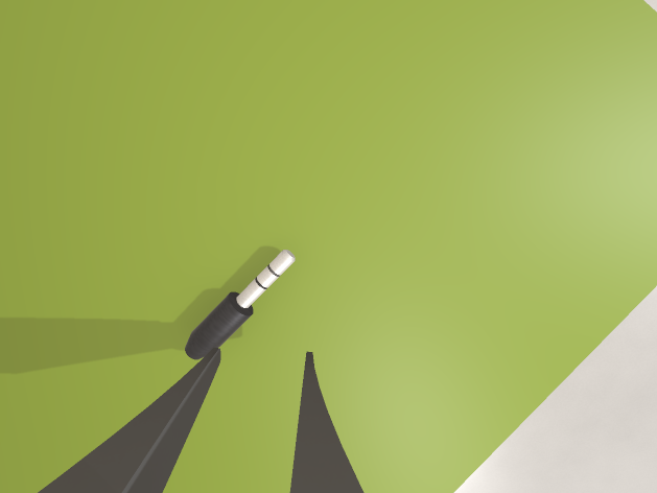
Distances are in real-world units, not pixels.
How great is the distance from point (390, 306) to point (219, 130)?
9.9 cm

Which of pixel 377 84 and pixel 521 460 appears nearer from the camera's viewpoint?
pixel 377 84

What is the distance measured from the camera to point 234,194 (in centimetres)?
13.1

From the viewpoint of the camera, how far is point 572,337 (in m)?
0.150

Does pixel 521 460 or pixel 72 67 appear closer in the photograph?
pixel 72 67

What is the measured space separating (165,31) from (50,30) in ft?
0.130

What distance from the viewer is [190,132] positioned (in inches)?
4.91

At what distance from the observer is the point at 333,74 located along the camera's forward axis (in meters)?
0.120

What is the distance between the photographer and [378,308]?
145 mm

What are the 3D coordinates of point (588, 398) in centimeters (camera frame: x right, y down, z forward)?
(12.4, 7.3, 15.9)

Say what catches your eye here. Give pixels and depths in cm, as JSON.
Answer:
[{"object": "plug", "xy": [234, 309], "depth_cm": 13.1}]

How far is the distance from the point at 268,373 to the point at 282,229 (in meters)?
0.069

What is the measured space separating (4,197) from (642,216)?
0.254 m

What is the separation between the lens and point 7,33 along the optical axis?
116 mm

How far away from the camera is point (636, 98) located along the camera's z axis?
0.123 m

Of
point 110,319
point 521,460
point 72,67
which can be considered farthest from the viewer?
point 521,460

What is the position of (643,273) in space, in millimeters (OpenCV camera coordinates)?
(133, 11, 141)

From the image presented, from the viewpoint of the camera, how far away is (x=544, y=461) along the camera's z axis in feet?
0.556
